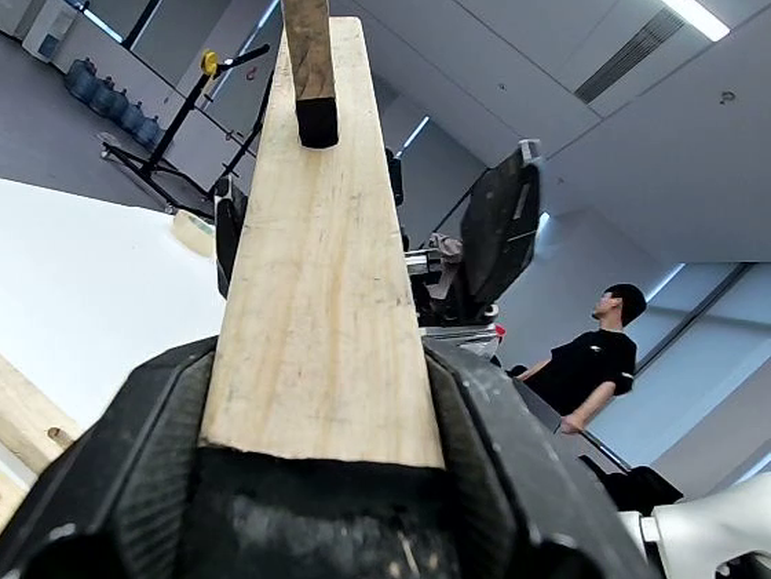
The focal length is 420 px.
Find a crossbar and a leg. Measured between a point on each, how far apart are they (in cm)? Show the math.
Crossbar: at (303, 44), depth: about 10.3 cm
Leg: at (322, 250), depth: about 9.7 cm
Gap across the image: about 5.1 cm
Depth gap = 10.3 - 9.7 = 0.6 cm
Straight-line distance = sqrt(gap across the image^2 + depth gap^2) = sqrt(5.1^2 + 0.6^2) = 5.1 cm
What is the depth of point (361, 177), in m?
0.111
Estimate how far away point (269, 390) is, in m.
0.076
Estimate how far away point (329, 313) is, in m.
0.087
